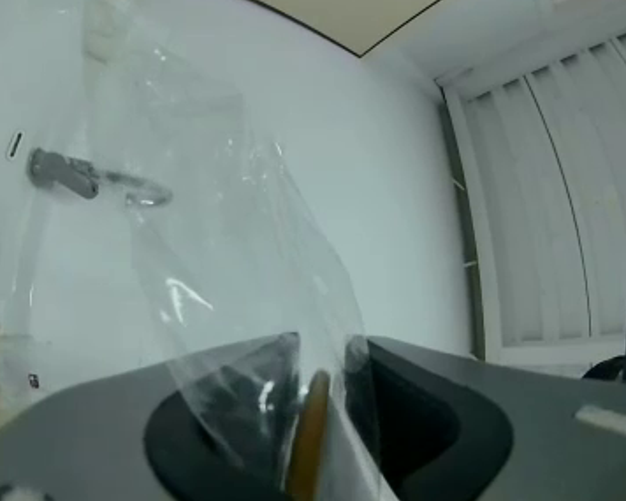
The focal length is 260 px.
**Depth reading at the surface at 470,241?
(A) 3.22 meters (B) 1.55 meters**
(B)

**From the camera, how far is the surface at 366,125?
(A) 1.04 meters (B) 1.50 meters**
(A)

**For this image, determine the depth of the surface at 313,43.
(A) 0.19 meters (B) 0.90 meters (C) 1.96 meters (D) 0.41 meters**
(B)

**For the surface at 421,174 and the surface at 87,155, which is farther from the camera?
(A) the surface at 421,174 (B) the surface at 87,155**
(A)

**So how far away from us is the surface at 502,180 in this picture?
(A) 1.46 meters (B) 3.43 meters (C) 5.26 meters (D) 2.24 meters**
(A)

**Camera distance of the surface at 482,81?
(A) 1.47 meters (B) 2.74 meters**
(A)

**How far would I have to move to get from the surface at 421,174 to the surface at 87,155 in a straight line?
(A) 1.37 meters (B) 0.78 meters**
(A)

